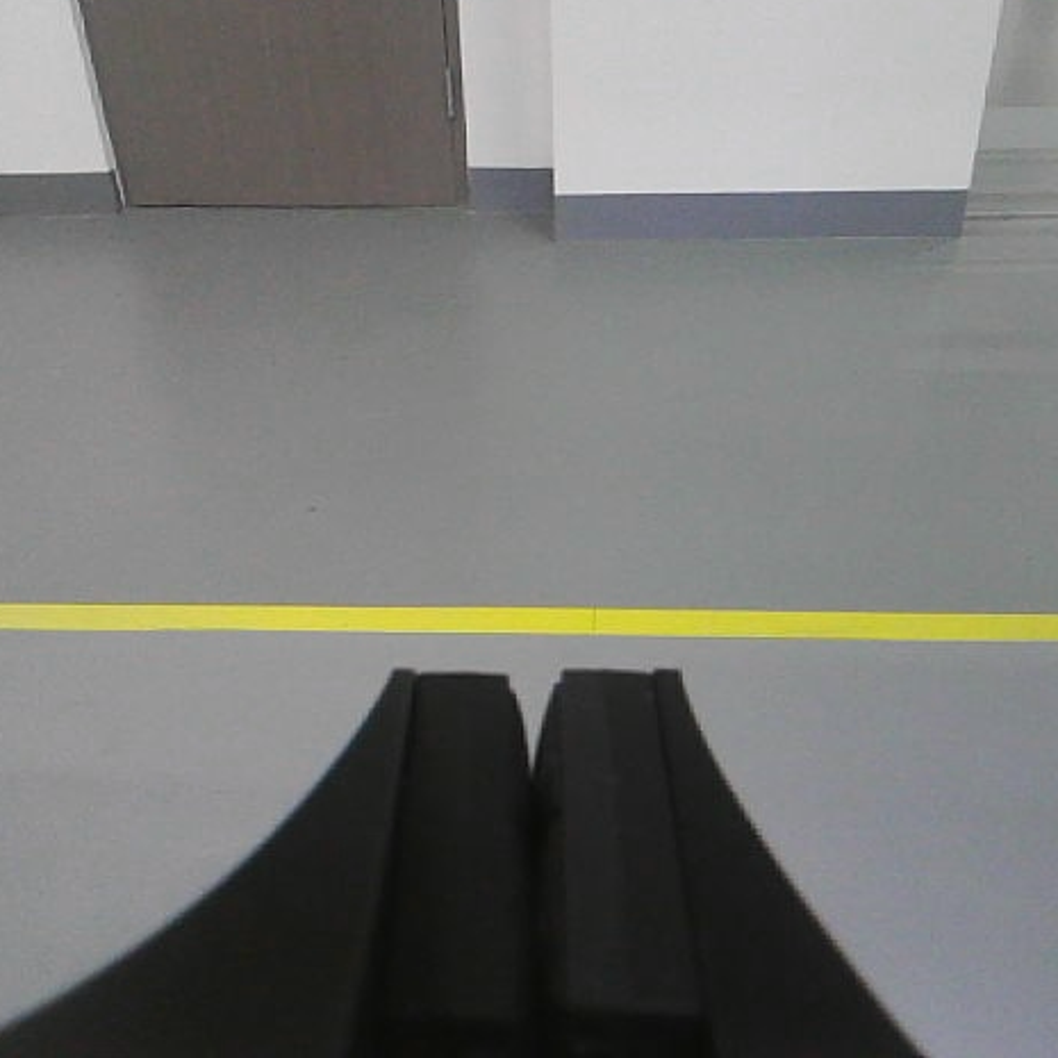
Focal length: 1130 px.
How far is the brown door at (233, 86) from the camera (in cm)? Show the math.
Physical size ≈ 90.5 cm
Opposite edges: (98, 86), (460, 86)
Size in the image = 460 - 98 = 362 px
Distance = focal length * physical size / size in the image = 1130 * 90.5 / 362 = 282.5 cm
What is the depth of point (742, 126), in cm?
254.5
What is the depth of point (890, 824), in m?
1.192
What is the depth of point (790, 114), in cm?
252.7
